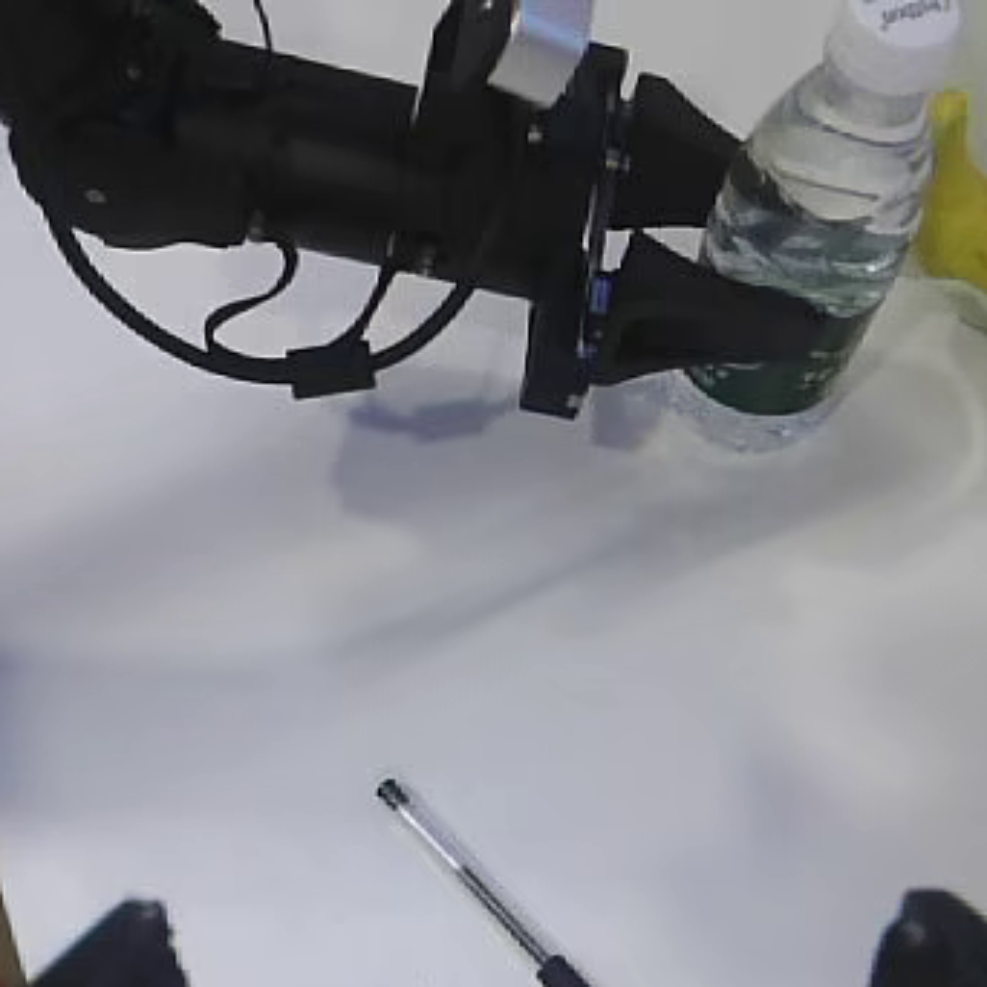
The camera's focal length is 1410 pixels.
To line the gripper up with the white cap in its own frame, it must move 6.0 cm up.
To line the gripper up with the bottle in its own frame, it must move 1.8 cm up.
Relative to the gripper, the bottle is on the right.
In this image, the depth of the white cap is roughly 36.7 cm.
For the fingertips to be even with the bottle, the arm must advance 31.9 cm.
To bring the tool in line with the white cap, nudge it right.
